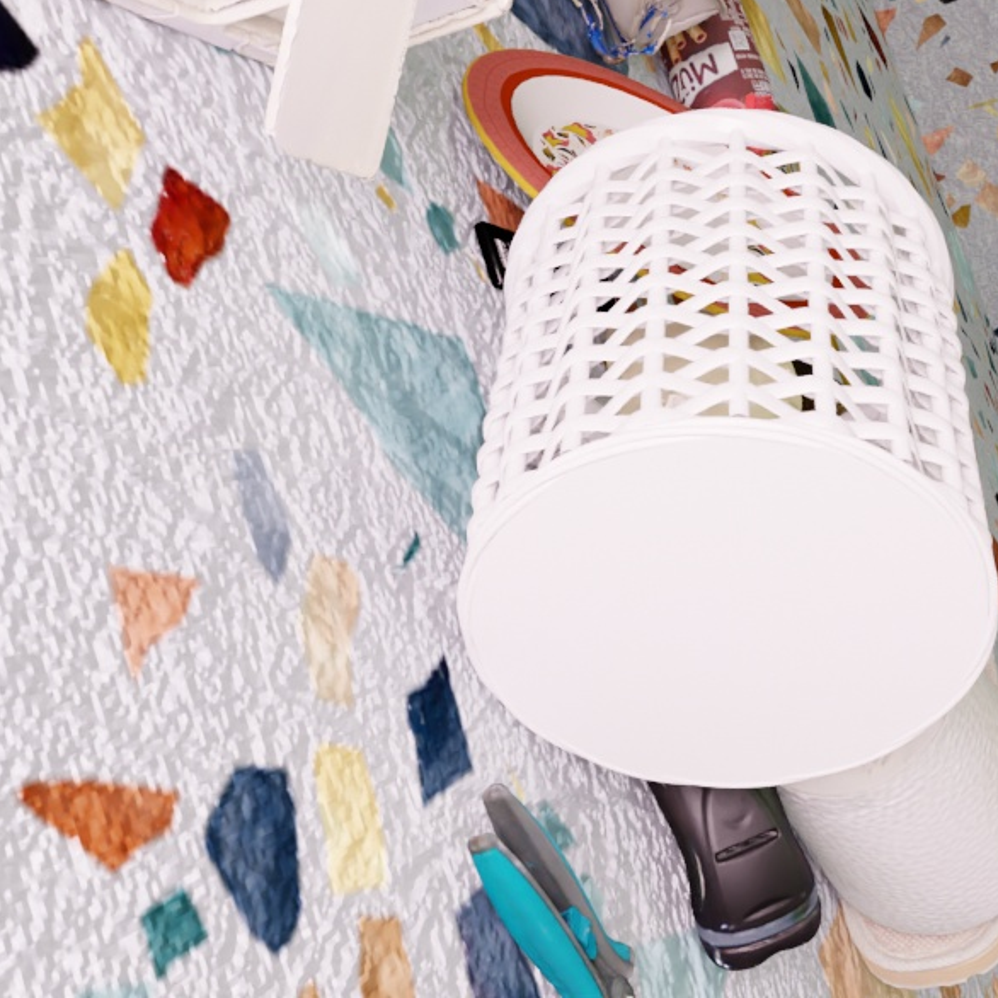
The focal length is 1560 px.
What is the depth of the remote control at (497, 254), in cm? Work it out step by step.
Edges: (474, 224), (606, 311)
Actual size parallel to the image plane ≈ 7.6 cm
Size in pixels = √((606 - 474)² + (311 - 224)²) = 158 px
Distance from the camera = focal length · actual size / size in pixels = 1560 · 7.6 / 158 = 75.0 cm
